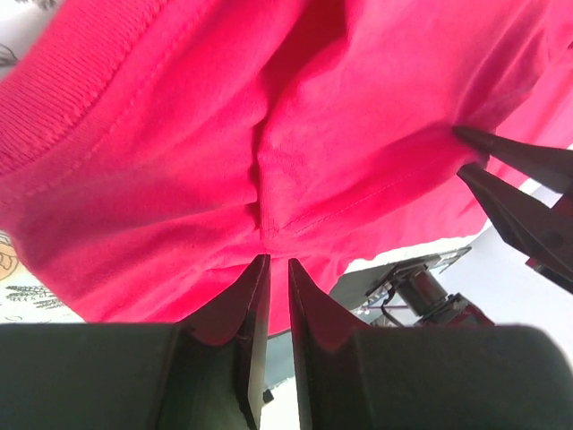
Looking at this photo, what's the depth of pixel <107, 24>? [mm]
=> 75 millimeters
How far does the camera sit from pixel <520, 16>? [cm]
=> 15.4 centimeters
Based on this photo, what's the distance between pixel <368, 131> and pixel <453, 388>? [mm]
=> 152 millimeters
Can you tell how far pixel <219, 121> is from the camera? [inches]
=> 4.4 inches
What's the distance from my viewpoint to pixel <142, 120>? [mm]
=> 91 millimeters
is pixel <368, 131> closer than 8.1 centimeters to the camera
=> No
